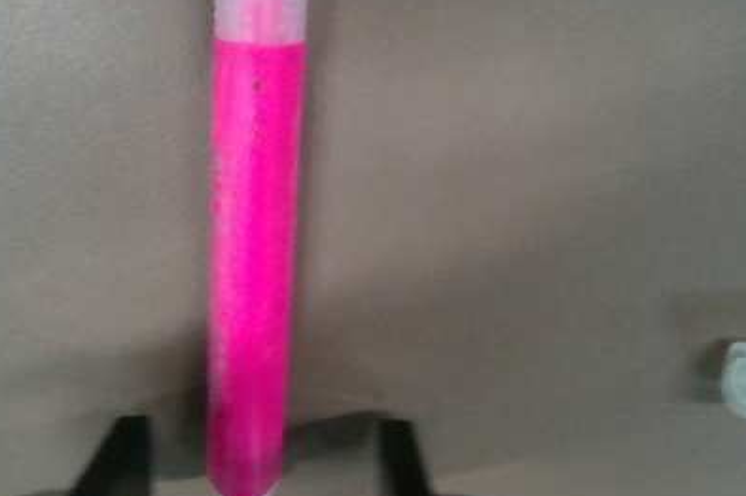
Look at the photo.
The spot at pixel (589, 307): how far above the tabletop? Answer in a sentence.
The spot at pixel (589, 307) is 0.0 inches above the tabletop.
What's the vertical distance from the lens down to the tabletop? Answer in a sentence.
The camera is 5.2 inches above the tabletop.
